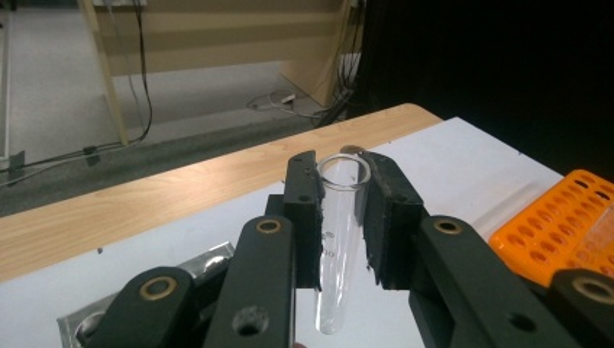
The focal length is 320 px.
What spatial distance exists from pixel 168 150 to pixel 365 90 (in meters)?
0.979

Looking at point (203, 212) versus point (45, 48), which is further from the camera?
point (45, 48)

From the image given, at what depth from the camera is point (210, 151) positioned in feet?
5.037

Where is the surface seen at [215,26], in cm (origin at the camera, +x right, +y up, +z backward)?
(-40.6, 65.1, -138.3)

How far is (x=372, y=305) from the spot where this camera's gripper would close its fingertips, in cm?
20.3

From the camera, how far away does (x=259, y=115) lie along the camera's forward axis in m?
1.860

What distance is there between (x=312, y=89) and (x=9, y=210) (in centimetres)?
159.9

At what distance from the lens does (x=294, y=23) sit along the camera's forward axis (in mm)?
1588

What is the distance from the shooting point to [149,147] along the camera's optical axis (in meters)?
1.502

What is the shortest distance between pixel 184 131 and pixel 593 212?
5.355ft

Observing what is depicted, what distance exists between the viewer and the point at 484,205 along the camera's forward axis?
1.333 feet

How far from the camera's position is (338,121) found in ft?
5.587

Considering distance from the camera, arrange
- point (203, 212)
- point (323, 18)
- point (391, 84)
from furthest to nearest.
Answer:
1. point (323, 18)
2. point (391, 84)
3. point (203, 212)

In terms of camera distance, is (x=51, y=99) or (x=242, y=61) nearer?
(x=242, y=61)

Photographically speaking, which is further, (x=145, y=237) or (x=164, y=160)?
(x=164, y=160)

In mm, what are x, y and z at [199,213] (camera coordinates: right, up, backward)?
(-113, -42, -329)

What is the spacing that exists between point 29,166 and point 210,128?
778mm

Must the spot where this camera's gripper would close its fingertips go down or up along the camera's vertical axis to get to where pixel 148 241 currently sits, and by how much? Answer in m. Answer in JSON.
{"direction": "down", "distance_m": 0.056}

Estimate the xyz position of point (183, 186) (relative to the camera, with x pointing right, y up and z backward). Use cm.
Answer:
(-15.2, -1.5, -38.6)

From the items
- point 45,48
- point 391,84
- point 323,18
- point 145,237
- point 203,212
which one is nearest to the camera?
point 145,237

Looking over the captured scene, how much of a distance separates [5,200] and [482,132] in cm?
155.8

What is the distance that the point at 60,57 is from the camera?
2106 mm

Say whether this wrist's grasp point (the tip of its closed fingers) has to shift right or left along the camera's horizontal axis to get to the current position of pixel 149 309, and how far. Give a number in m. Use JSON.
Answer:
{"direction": "left", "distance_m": 0.036}

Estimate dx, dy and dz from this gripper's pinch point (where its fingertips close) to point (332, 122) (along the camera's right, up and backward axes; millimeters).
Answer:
(129, 288, -1603)

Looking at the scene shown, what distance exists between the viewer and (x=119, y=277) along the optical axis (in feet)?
0.865

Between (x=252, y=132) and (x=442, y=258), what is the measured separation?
5.553ft

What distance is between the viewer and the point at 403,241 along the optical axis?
0.081 metres
